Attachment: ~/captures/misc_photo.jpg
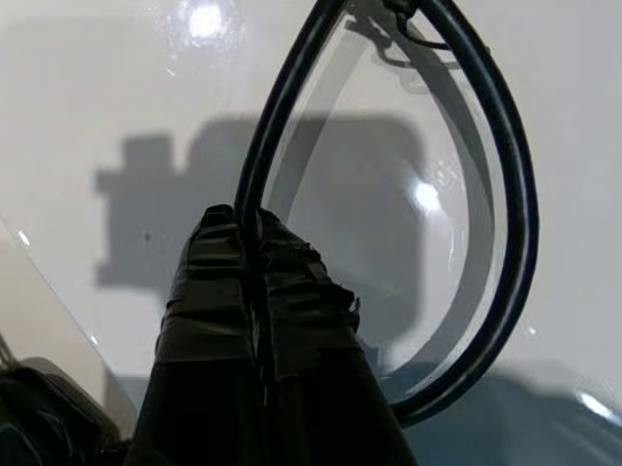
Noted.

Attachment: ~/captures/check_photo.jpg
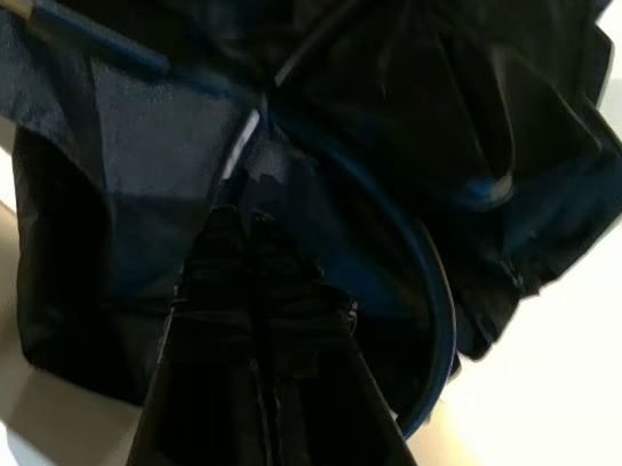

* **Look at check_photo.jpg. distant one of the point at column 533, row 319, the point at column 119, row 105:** The point at column 533, row 319.
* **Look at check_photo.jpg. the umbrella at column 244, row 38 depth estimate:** 135 millimetres.
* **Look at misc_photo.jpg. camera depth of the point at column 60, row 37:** 152 millimetres.
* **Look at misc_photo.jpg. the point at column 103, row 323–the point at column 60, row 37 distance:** 62 millimetres.
